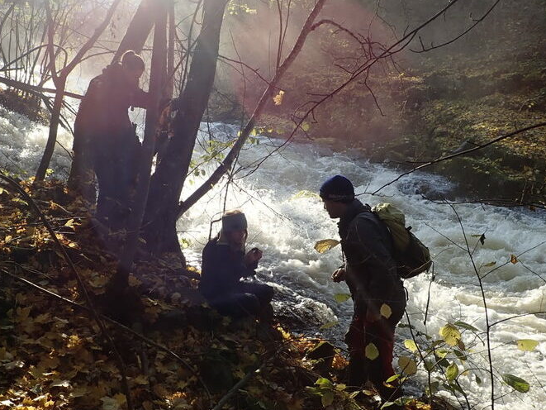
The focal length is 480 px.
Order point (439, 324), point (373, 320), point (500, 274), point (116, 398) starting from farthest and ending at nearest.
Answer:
1. point (500, 274)
2. point (439, 324)
3. point (373, 320)
4. point (116, 398)

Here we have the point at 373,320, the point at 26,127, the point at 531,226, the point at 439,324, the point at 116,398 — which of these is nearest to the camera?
the point at 116,398

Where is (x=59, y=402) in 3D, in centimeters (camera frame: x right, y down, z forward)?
(-143, 133, 306)

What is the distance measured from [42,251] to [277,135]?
13619mm

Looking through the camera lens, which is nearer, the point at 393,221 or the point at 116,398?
the point at 116,398

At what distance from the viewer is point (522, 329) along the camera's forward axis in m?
7.08

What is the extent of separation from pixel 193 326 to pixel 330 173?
1012 cm

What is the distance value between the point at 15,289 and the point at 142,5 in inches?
157

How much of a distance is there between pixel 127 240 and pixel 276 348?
1.54 m

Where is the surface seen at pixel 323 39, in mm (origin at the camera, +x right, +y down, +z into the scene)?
(2407, -8177, 24467)

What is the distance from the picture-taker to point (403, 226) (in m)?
4.04

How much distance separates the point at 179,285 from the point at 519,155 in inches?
424

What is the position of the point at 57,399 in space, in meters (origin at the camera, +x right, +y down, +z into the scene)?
(-1.46, 1.32, 3.09)

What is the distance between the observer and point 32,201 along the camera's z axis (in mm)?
2125

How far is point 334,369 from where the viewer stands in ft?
16.5

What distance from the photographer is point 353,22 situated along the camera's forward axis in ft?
84.2

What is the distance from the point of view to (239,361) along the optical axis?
173 inches

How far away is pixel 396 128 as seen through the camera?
1721 cm

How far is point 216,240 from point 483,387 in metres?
3.46

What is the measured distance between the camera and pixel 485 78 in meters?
18.7

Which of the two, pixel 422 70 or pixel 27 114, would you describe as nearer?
pixel 27 114

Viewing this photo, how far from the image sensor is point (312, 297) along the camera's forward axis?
24.1 feet

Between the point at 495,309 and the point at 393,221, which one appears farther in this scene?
the point at 495,309
